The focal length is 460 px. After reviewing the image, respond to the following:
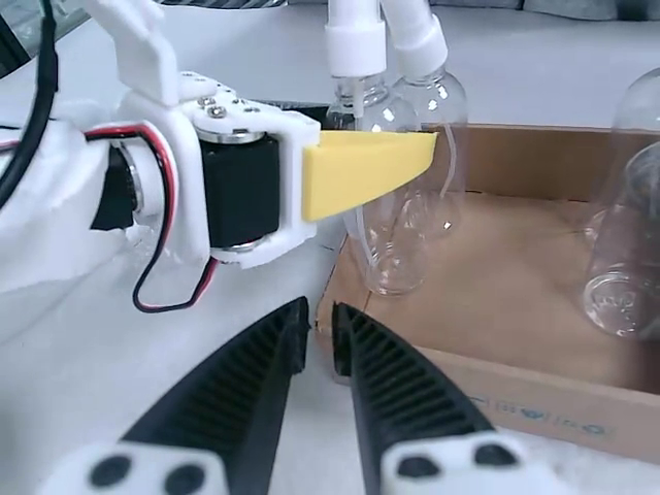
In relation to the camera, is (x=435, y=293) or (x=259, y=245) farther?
(x=435, y=293)

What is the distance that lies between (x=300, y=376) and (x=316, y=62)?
0.296 meters

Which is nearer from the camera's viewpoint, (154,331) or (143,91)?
(143,91)

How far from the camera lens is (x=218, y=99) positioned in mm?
131

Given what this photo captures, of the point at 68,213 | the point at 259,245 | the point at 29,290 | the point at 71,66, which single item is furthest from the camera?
the point at 71,66

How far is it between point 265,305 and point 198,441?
19.7 cm

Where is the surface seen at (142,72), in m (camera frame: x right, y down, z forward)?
(-0.050, -0.044, 0.118)

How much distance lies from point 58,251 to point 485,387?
14.8 centimetres

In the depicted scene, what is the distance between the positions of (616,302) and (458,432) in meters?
0.182

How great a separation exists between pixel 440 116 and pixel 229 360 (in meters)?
0.155

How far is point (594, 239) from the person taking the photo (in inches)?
9.92

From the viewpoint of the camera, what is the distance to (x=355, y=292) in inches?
9.68

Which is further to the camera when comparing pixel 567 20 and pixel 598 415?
pixel 567 20

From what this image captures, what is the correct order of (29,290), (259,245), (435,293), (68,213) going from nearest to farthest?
1. (68,213)
2. (259,245)
3. (435,293)
4. (29,290)

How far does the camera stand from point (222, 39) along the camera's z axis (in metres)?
0.494

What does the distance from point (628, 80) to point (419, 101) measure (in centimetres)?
19.9

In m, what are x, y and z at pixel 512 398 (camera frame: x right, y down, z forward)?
(0.065, 0.057, 0.178)

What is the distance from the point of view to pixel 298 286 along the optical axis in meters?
0.282

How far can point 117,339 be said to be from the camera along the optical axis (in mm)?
280

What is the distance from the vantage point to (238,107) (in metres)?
0.125

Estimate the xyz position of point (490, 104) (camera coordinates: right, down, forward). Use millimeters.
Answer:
(108, -103, 335)

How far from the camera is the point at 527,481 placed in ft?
0.234

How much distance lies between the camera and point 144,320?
28.6 centimetres
